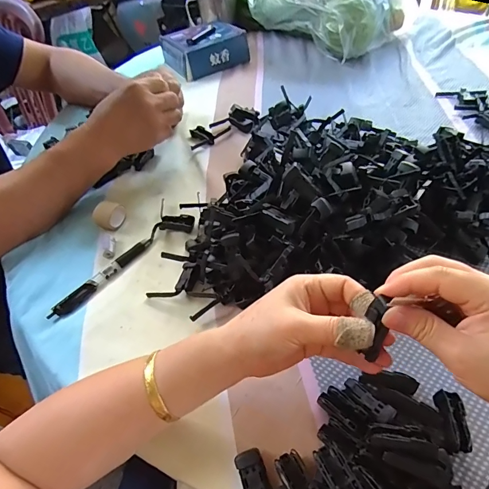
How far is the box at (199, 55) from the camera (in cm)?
78.6
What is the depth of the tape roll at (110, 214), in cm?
48.0
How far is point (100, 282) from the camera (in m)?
0.421
